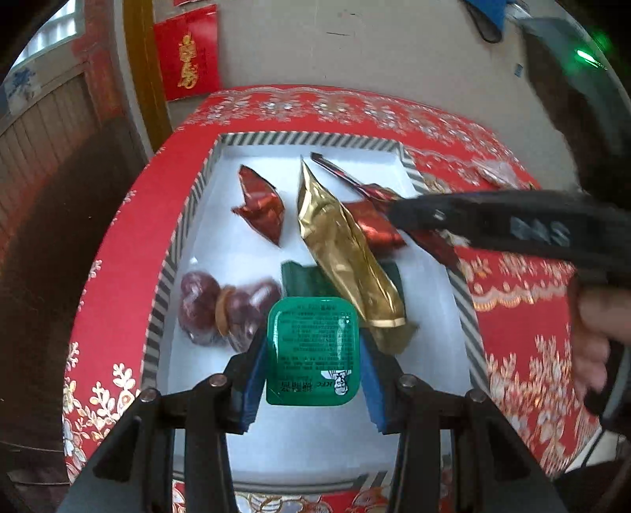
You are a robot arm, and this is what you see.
Question: Who's closer to the camera, point (326, 156) or the dark green packet at (304, 278)?
Answer: The dark green packet at (304, 278).

Question: How far does the green foil-lidded plastic sauce tub at (314, 351) lie from the point of view of this shot?
Answer: Roughly 10.6 cm.

Question: Farther one, the white striped-rim box at (197, 197) or point (424, 147)?
Answer: Point (424, 147).

Question: how much further is the crumpled red foil candy at (262, 213) than point (337, 288) from the cam
Answer: Roughly 2.7 cm.

Question: Can you tell me which is farther away, the long gold foil pouch at (347, 253) or point (327, 321)?
Answer: The long gold foil pouch at (347, 253).

Question: Is it the case that point (409, 139) is closer to the camera than point (365, 287)? True or false?
Answer: False.

